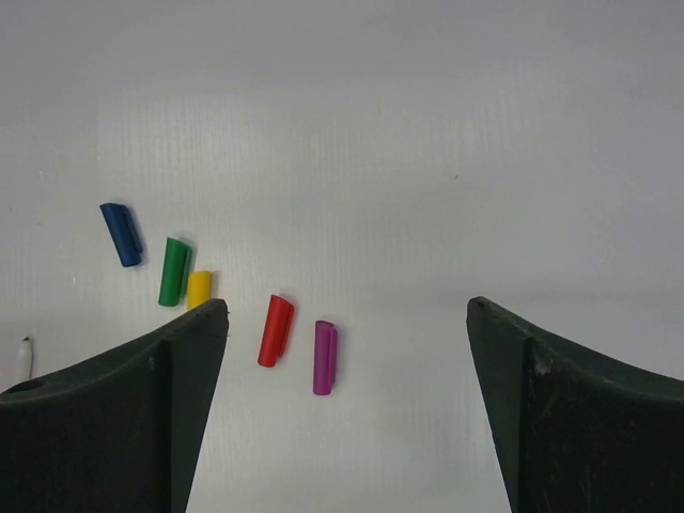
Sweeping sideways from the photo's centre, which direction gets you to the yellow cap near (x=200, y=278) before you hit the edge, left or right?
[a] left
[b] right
[a] left
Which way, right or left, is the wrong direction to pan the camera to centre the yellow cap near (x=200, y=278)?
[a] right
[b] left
[a] right
